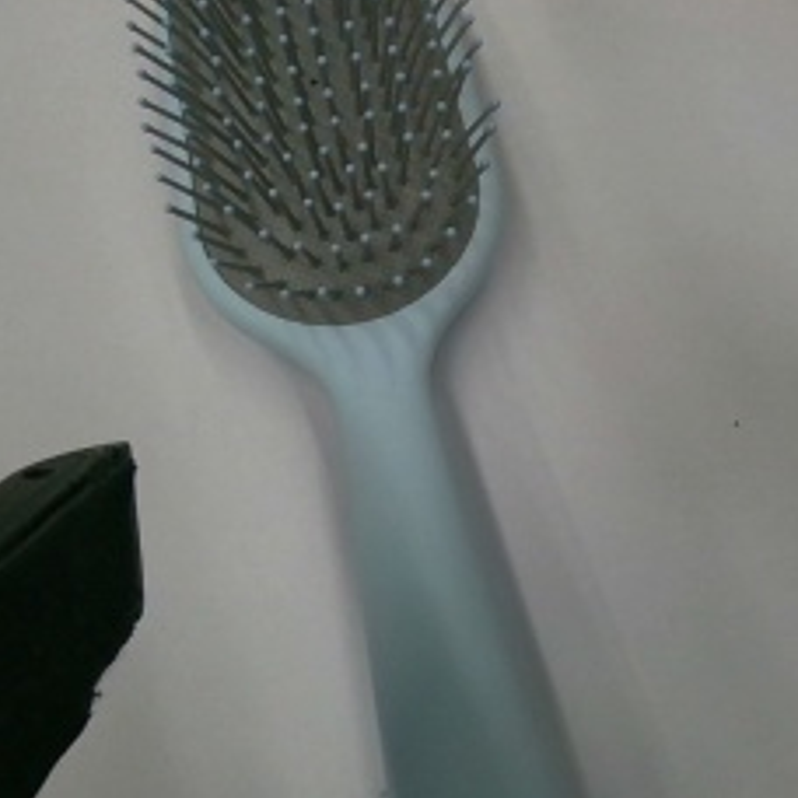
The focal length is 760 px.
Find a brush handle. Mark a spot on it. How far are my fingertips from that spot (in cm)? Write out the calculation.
Where the fingertips would meet: pixel (493, 453), depth ≈ 11.2 cm
Brush handle: pixel (477, 764), depth ≈ 15.4 cm
Ahead = object depth - fingertip depth = 15.4 - 11.2 = 4.2 cm
Right of the fingertips ≈ 0.0 cm
Down from the fingertips ≈ 6.5 cm
Straight-line distance = √(ahead² + right² + down²) = √(4.2² + 0.0² + 6.5²) = 7.7 cm
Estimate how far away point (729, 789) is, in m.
0.15
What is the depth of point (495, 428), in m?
0.17
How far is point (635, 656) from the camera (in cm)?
16.0
